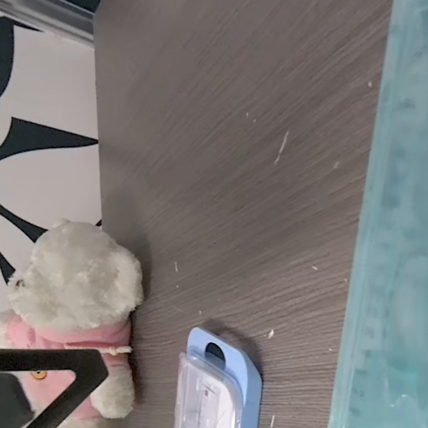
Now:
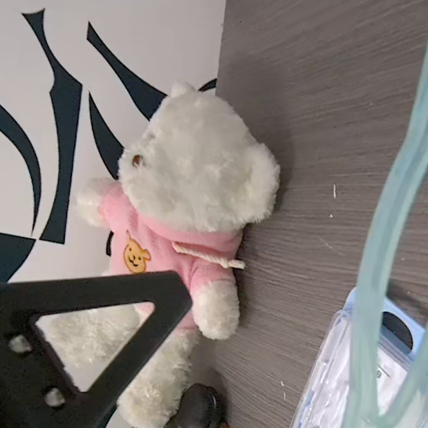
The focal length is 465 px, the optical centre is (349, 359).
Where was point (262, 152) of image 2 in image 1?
[123, 253]
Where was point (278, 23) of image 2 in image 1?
[129, 157]
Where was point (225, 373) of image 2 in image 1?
out of view
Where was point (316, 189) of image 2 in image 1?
[166, 270]
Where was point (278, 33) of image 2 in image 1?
[130, 164]
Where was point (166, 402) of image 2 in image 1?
out of view
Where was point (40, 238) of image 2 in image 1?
out of view
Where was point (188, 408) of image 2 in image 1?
out of view
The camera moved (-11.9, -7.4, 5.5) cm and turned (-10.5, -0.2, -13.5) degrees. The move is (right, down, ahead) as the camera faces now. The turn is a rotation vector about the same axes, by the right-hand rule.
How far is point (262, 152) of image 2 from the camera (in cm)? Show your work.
In image 1: (123, 253)
Lens distortion: small, but non-square pixels can throw off triangulation
Estimated depth ≈ 40.0 cm
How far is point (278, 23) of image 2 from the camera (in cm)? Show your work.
In image 1: (129, 157)
Lens distortion: small, but non-square pixels can throw off triangulation
Estimated depth ≈ 43.3 cm
